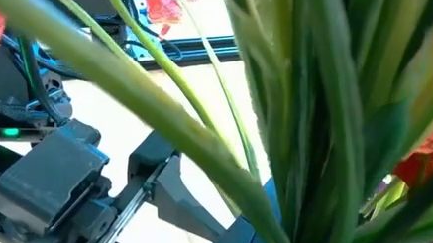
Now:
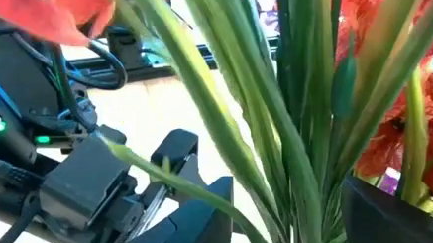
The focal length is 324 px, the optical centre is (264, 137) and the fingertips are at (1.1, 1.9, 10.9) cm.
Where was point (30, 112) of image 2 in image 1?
out of view
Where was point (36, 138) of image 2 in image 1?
[1, 130]
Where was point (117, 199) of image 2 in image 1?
[87, 203]
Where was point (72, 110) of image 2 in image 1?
[42, 101]
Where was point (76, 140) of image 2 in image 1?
[47, 134]
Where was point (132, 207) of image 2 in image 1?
[102, 212]
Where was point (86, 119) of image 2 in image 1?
[57, 111]
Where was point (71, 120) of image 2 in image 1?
[41, 111]
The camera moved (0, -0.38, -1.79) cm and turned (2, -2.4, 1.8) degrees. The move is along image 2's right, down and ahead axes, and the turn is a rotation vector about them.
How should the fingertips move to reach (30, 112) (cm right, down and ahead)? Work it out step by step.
Match in image 1: out of view, so can't triangulate
Depth ≈ 24.7 cm
Right of the camera ≈ -18.1 cm
Down from the camera ≈ -1.9 cm
Offset = (right, down, depth) - fingertips = (-18.1, -1.9, 24.7) - (1.1, 1.9, 10.9) = (-19.2, -3.8, 13.8) cm
Would the fingertips close on that exact spot? no
